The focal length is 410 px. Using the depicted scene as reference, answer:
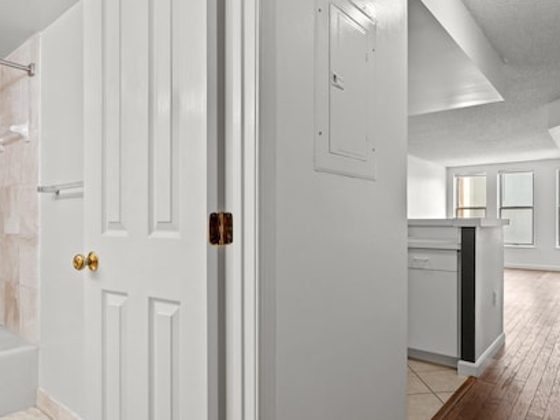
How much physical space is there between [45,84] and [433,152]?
6972 millimetres

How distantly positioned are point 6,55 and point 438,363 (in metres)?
3.86

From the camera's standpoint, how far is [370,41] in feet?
5.29

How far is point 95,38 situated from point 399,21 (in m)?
1.25

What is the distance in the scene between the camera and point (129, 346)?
4.57 feet

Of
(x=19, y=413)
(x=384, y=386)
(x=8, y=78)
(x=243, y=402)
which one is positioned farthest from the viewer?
(x=8, y=78)

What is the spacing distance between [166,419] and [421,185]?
8610 millimetres

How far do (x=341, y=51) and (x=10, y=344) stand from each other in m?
2.85

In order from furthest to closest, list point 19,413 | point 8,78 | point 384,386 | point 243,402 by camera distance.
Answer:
point 8,78 → point 19,413 → point 384,386 → point 243,402

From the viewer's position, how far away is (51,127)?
102 inches

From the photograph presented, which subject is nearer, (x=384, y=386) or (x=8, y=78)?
(x=384, y=386)

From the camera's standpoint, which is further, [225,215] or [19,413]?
[19,413]

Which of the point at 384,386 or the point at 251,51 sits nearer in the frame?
the point at 251,51

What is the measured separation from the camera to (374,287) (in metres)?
1.61

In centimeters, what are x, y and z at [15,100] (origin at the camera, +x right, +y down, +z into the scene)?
(-176, -74, 304)

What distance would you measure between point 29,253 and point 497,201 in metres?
9.09

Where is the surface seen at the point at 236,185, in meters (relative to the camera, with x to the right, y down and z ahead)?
(-0.12, -0.07, 1.15)

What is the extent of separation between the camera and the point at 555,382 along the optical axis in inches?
97.5

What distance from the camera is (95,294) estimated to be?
153 cm

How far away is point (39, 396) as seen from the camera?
2.67 metres

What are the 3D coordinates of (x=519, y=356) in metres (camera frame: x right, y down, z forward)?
(1.91, 1.17, 3.00)

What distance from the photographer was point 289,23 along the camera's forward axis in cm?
123

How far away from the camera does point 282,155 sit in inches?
47.2
